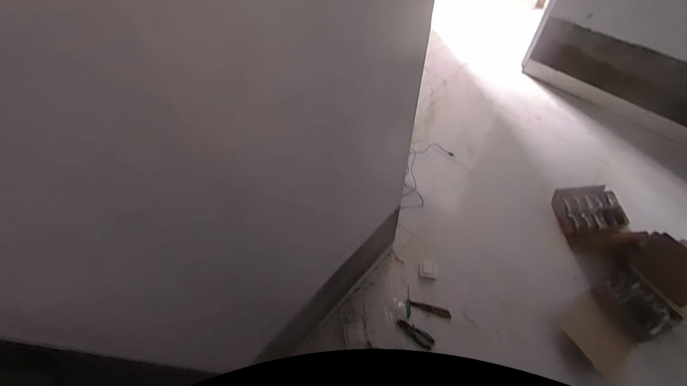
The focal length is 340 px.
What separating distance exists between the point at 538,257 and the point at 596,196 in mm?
389

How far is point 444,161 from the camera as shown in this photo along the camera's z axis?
67.53 inches

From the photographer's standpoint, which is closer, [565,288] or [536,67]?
[565,288]

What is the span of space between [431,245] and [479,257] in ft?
0.730

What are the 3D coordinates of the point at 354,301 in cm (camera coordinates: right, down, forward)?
(4.8, 46.9, 147.5)

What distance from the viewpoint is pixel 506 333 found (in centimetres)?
143.3

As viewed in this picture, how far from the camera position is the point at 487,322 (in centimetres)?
144.0

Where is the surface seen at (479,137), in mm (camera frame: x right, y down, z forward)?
(760, -313, 1902)

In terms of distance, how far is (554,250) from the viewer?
5.061ft

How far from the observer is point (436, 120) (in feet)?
6.644

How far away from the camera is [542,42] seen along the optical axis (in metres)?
1.927

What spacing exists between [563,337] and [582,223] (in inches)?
21.24

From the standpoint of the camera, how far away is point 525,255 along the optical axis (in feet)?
5.122

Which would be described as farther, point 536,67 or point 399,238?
point 536,67

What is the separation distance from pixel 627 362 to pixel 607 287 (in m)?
0.315

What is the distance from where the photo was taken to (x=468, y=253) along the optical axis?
5.211 feet

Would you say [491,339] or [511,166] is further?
[511,166]

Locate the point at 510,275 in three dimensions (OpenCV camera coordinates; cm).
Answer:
(75.5, 37.6, 154.4)

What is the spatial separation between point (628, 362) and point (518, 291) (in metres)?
0.495

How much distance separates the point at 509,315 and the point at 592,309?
35.1 centimetres

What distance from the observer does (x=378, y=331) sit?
1.432 metres
